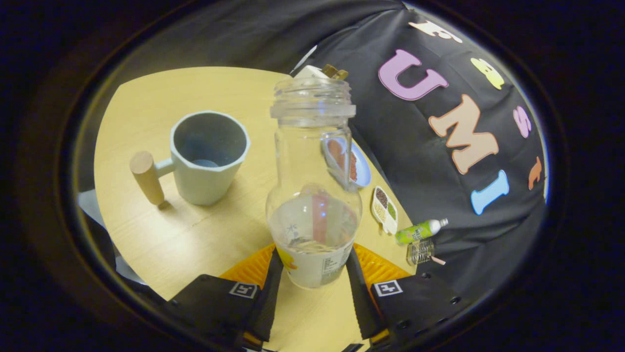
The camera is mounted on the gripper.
Q: quick q: the surface at (414, 103) under 30 cm from the cam? Reply YES or NO.
A: NO.
Q: Tell me how far into the scene the surface at (330, 104) sits, measured from the camera.
A: Approximately 6.7 cm.
Q: I want to know how far the surface at (378, 281) is from the camera.
A: Approximately 7.3 cm.
Q: Estimate the real-world distance between the surface at (300, 117) and the surface at (256, 203).
A: Approximately 21.3 cm.
Q: Compared with the surface at (334, 192), is the surface at (256, 203) closer to the camera? Reply YES or NO.
A: NO.
Q: Report the depth value at the surface at (300, 117).
A: Approximately 6.8 cm.
Q: In this picture, how far from the camera is the surface at (384, 201)?
A: Approximately 49.7 cm.
